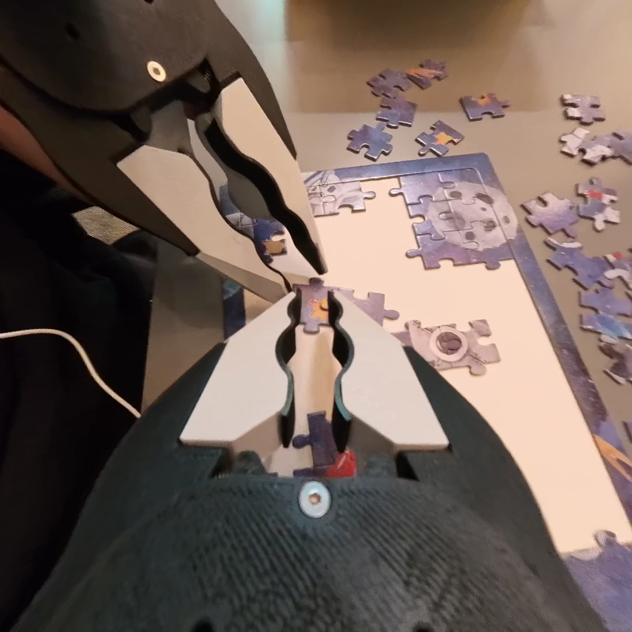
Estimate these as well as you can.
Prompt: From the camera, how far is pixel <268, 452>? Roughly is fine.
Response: I'd say 7 centimetres.

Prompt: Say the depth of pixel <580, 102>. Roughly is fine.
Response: Its depth is about 23 centimetres.

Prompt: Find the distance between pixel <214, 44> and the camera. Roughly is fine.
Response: Roughly 11 centimetres.

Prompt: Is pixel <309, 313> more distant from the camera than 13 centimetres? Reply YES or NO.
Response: YES.

